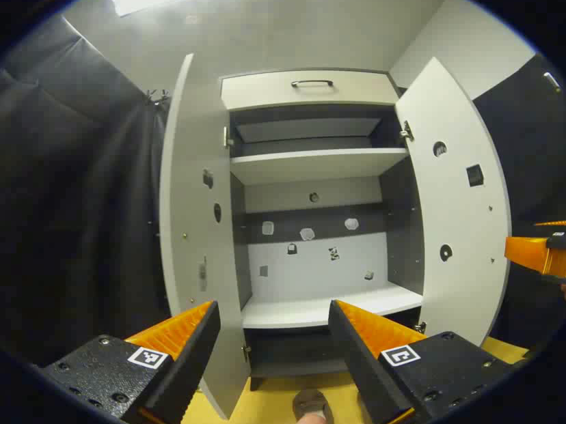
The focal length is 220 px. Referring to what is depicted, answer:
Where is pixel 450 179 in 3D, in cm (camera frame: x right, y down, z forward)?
(32.9, -7.0, 33.2)

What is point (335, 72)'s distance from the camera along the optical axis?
0.512m

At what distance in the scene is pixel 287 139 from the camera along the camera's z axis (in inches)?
28.85

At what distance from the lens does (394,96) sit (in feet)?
1.597

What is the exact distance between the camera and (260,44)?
1.360 m

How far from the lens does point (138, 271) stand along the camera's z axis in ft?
2.039

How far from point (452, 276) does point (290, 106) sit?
1.952ft

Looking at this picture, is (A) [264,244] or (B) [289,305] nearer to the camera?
(B) [289,305]

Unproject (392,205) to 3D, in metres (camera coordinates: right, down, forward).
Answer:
(0.354, -0.024, 0.647)

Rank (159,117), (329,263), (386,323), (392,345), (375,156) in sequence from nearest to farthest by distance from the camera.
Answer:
(392,345) → (386,323) → (375,156) → (329,263) → (159,117)

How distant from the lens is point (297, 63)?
164.7 centimetres

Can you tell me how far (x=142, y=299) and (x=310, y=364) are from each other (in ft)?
1.971

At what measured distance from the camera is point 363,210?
723 millimetres

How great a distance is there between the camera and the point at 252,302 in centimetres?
62.1

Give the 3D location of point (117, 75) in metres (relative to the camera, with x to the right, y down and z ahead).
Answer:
(-0.641, -0.613, 0.500)

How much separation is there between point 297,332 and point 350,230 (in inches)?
17.71

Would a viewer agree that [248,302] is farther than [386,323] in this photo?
Yes

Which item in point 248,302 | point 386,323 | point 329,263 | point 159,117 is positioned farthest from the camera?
point 159,117

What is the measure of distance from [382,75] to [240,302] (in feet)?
2.867

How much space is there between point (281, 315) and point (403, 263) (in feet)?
1.303

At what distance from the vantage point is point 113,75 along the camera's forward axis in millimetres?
477

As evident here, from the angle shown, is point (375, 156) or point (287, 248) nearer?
point (375, 156)

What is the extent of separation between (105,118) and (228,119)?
0.482 m
